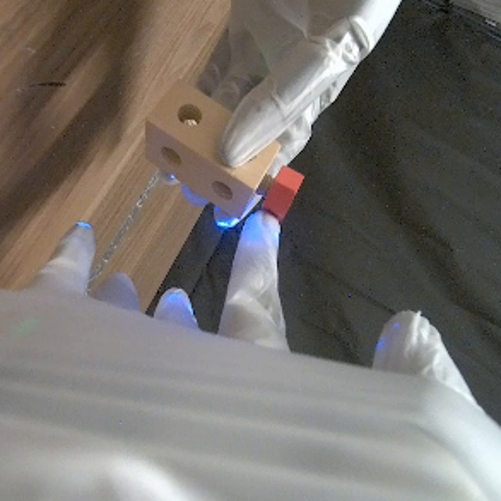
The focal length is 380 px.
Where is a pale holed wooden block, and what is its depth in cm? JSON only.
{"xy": [188, 118], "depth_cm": 19.3}
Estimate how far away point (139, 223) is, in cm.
42.7
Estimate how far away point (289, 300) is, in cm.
65.8
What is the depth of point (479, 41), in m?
0.87
